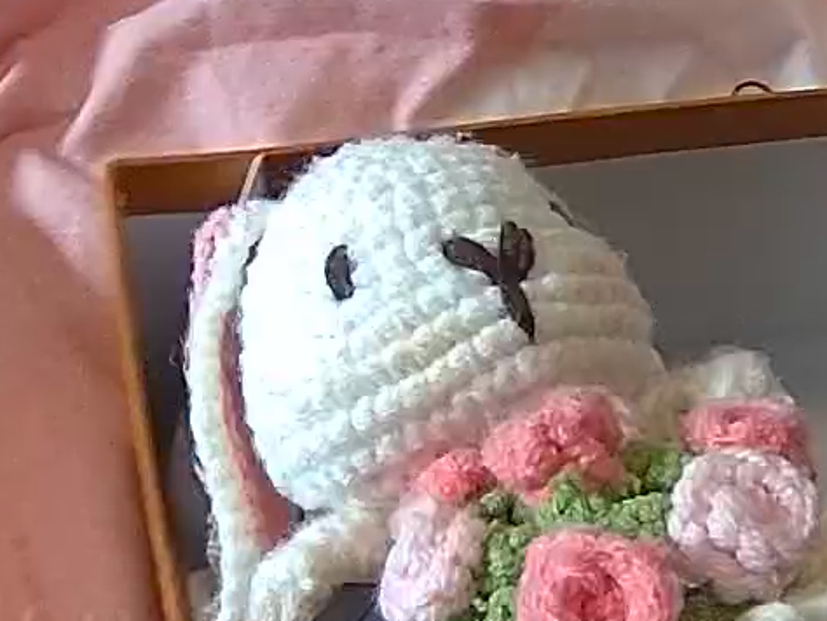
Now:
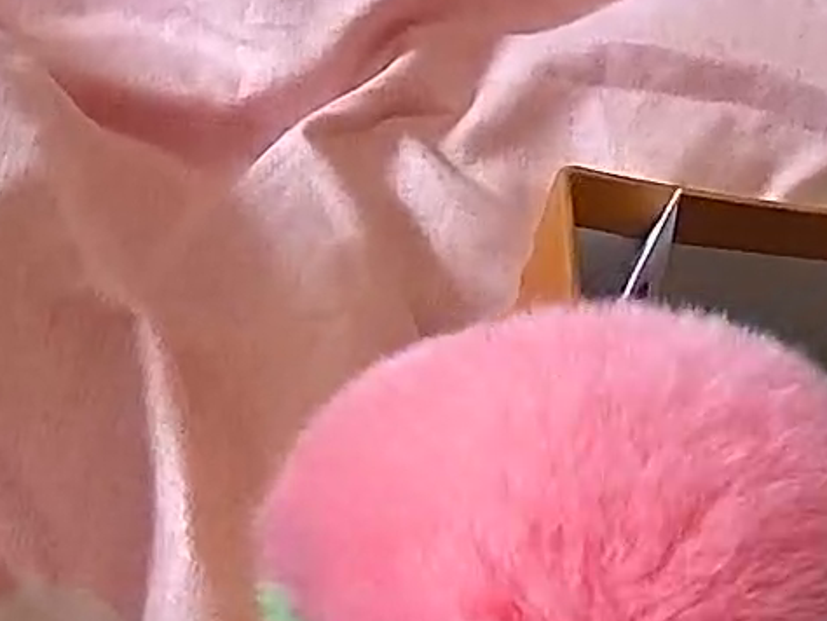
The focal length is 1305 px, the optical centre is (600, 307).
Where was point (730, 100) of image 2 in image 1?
[338, 30]
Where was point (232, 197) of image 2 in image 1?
out of view
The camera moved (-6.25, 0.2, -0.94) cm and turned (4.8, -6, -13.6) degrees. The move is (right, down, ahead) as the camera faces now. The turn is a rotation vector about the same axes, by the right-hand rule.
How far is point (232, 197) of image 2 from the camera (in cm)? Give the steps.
Match in image 1: out of view, so can't triangulate
Depth by eye ≈ 35.6 cm
